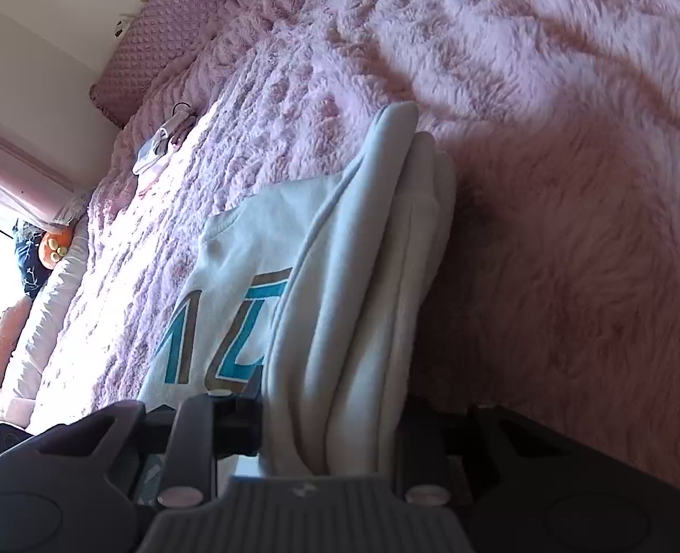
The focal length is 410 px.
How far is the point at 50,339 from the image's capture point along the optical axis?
1.254 meters

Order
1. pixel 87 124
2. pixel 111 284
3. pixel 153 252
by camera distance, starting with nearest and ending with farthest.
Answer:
pixel 153 252
pixel 111 284
pixel 87 124

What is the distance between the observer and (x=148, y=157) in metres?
1.250

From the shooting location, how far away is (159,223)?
83.1 centimetres

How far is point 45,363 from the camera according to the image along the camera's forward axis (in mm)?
1205

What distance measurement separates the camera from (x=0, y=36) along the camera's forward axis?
1491 mm

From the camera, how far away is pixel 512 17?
8.94 inches

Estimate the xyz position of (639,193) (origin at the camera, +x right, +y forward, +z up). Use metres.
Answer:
(0.108, 0.121, 0.029)

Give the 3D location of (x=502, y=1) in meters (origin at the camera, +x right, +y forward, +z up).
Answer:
(0.126, 0.248, 0.203)

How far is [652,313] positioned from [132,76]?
2.277 metres

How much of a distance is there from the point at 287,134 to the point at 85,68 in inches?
90.76

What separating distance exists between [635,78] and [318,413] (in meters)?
0.187

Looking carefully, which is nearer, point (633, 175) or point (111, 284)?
point (633, 175)

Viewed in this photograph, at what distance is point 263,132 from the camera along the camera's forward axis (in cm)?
56.1

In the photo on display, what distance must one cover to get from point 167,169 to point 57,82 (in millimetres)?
1419

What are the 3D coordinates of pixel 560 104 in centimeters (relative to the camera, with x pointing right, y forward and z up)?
(10.5, 16.7, 8.0)

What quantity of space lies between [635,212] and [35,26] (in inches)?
111.11

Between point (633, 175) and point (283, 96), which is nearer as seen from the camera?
point (633, 175)

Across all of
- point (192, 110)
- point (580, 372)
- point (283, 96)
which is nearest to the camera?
point (580, 372)

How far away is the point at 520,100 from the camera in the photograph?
19.2 centimetres

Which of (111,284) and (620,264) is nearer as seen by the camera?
(620,264)

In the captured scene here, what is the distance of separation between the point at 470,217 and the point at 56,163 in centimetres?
200.9

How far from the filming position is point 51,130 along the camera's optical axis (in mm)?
1625
